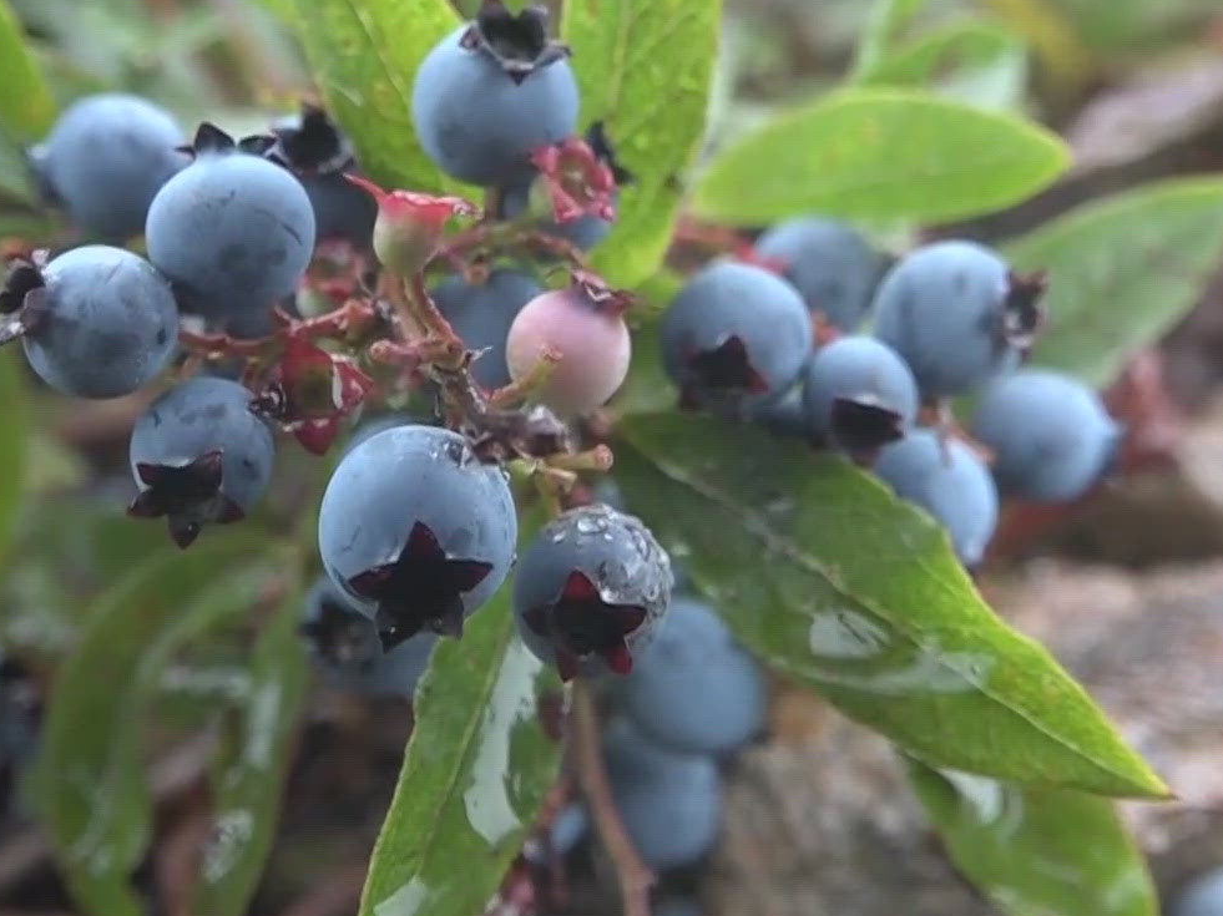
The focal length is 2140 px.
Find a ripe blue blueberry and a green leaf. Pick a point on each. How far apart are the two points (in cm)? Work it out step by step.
Ripe blue blueberry: at (417, 530), depth ≈ 8.6 cm
Green leaf: at (864, 605), depth ≈ 10.2 cm
Difference across the image ≈ 2.2 cm
Depth difference = 10.2 - 8.6 = 1.6 cm
Straight-line distance = √(difference across the image² + depth difference²) = √(2.2² + 1.6²) = 2.7 cm
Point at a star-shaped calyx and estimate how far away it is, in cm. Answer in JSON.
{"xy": [419, 587], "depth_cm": 8.7}
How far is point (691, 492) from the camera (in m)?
0.11
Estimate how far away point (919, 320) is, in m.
0.11
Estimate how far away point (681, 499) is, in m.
0.11
